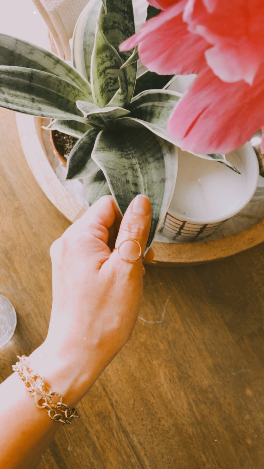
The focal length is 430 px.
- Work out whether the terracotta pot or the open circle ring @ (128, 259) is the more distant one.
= terracotta pot
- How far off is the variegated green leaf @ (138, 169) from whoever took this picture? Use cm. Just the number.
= 32.7
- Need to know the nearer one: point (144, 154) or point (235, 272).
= point (144, 154)
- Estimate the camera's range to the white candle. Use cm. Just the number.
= 39.3
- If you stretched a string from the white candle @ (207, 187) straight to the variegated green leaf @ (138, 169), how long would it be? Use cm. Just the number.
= 9.2
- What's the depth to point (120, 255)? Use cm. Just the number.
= 36.7
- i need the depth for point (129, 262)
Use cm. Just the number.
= 36.9
